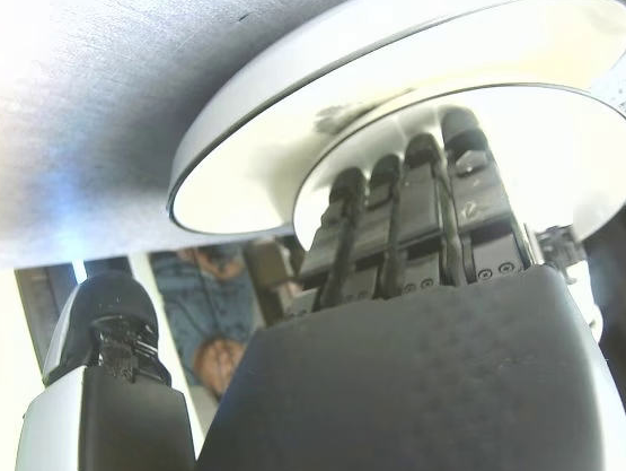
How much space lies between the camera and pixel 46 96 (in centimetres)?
10.4

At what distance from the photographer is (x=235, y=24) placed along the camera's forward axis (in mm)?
101

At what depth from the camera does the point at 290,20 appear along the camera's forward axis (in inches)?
4.15

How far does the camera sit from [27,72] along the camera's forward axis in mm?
94

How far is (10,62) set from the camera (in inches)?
3.52

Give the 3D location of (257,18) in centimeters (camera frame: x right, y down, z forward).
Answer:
(-1.6, -6.3, 10.1)

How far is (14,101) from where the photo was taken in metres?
0.101

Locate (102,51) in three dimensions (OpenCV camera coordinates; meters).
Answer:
(-0.058, -0.051, 0.096)

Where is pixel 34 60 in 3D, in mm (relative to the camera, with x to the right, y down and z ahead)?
(-74, -46, 91)

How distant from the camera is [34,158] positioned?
129 mm

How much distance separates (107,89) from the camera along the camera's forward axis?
10.9 centimetres

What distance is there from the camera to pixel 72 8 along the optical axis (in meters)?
0.082
